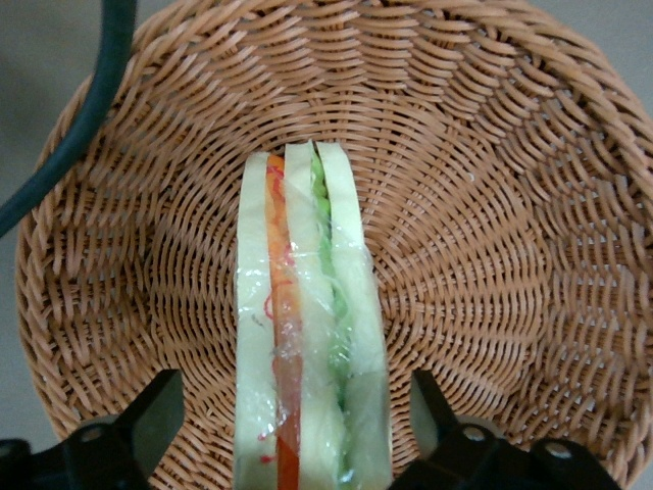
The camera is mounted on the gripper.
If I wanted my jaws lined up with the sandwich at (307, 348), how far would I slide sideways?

5 mm to the right.

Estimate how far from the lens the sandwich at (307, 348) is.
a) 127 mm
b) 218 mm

a) 127 mm

